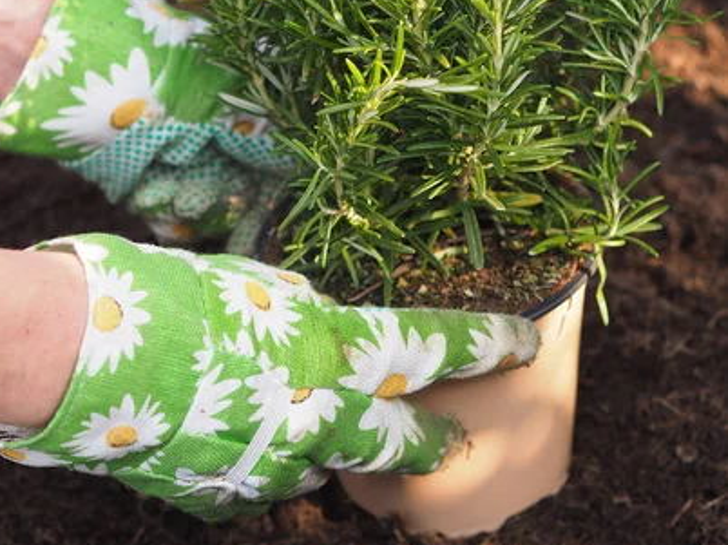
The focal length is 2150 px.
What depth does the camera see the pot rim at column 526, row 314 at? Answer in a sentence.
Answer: From where the picture was taken, the pot rim at column 526, row 314 is about 82.3 cm away.
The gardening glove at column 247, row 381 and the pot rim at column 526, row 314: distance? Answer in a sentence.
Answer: A straight line from the gardening glove at column 247, row 381 to the pot rim at column 526, row 314 would be 11.5 cm long.
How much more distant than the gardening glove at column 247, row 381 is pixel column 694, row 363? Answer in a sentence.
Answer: Relative to the gardening glove at column 247, row 381, pixel column 694, row 363 is further back by 17.8 cm.
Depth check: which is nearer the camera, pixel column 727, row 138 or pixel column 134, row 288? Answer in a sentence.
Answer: Of pixel column 134, row 288 and pixel column 727, row 138, the one nearer the lens is pixel column 134, row 288.
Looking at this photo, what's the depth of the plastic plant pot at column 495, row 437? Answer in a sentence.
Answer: From the viewpoint of this photo, the plastic plant pot at column 495, row 437 is 86.9 cm away.
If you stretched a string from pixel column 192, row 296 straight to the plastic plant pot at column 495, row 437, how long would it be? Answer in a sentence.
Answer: In the real scene, pixel column 192, row 296 and the plastic plant pot at column 495, row 437 are separated by 16.1 cm, point to point.
